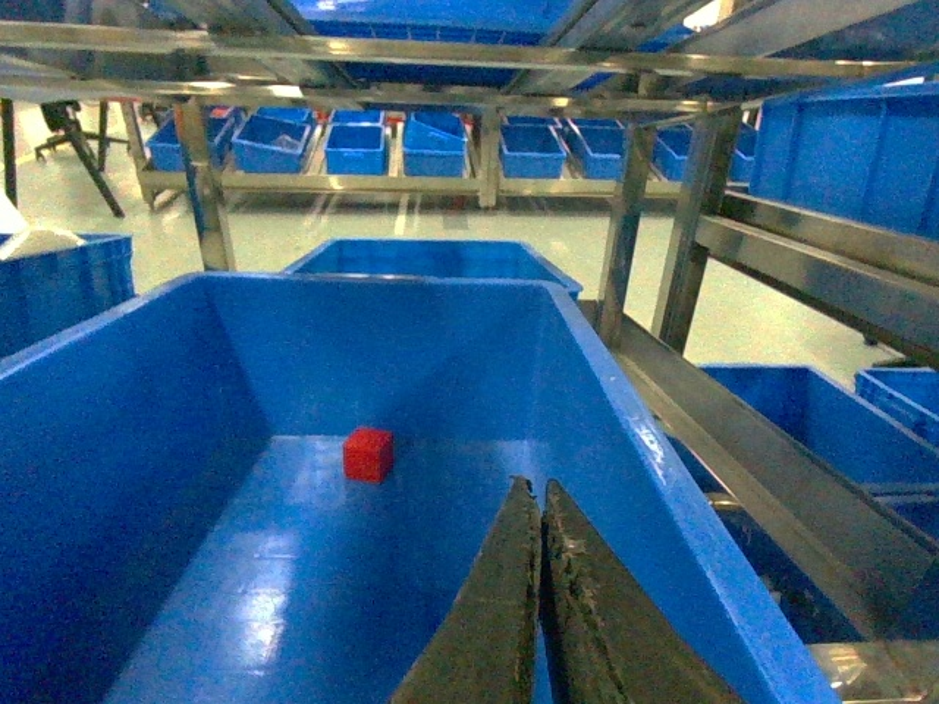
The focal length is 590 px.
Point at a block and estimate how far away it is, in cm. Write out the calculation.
Location: (367, 455)
Endpoints: (368, 427), (368, 481)
Apparent size = 481 - 427 = 54 px
True size ~ 4.9 cm
Depth = focal length * true size / apparent size = 590 * 4.9 / 54 = 53.5 cm
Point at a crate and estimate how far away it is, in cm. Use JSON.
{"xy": [624, 424], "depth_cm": 27.6}
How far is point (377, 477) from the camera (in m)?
0.531
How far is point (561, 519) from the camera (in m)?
0.086
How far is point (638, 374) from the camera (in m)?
0.868
